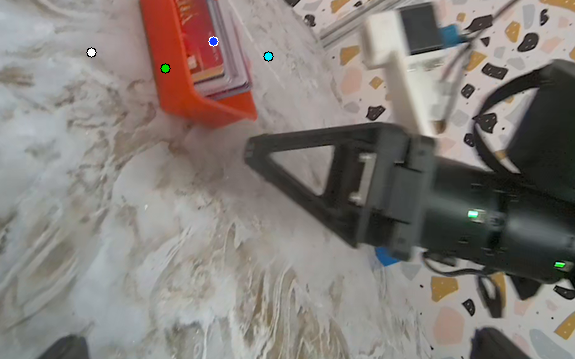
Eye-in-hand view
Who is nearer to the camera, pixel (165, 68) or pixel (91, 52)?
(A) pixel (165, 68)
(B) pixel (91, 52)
B
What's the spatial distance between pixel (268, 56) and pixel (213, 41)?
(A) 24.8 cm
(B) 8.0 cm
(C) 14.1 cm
A
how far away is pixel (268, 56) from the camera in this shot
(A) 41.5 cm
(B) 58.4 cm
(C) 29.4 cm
B
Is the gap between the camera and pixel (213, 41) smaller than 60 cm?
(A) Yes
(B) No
A
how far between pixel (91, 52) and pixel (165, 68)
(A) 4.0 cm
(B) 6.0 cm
B
